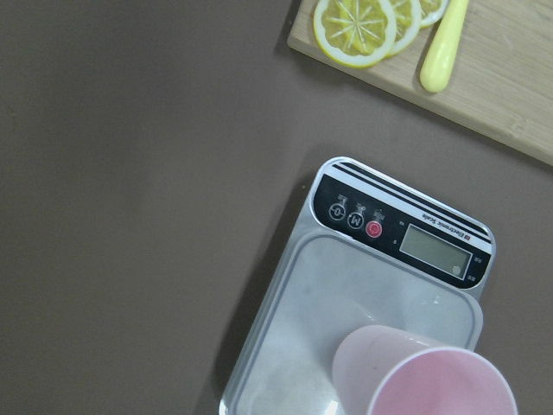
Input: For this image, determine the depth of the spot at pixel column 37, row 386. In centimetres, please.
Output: 26.8 cm
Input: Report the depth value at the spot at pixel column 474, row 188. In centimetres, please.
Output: 32.0 cm
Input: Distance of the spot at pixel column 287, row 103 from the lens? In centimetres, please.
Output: 29.8 cm
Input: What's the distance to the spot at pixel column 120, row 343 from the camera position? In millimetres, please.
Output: 277 mm
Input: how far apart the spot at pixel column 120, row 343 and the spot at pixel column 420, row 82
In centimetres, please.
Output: 28.4 cm
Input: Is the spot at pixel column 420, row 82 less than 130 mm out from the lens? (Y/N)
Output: N
